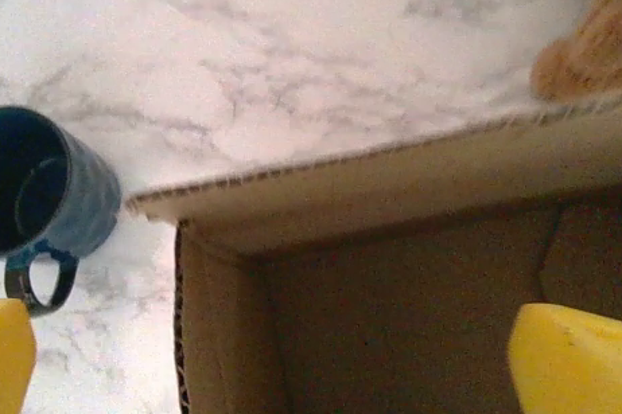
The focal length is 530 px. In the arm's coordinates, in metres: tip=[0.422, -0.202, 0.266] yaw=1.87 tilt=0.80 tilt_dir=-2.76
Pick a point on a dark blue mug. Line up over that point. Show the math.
Dark blue mug: pixel (19, 184)
Where the gripper would land: (305, 321)
Offset right in the picture: about -0.203 m
Offset up in the picture: about 0.091 m
Picture right, in the arm's axes = (cos(yaw), sin(yaw)) = (cos(1.87), sin(1.87)) = (-0.295, 0.956)
Picture up, in the arm's axes = (-sin(yaw), cos(yaw)) = (-0.956, -0.295)
Move = offset right * picture right + offset up * picture up = -0.203 * (-0.295, 0.956) + 0.091 * (-0.956, -0.295) = (-0.027, -0.221) m
New position = tip + move = (0.422, -0.202) + (-0.027, -0.221) = (0.395, -0.423) m
Length of the move = sqrt((-0.027)^2 + (-0.221)^2) = 0.223 m
Lined up already (within 0.02 m)? 0.223 >= 0.02, so no
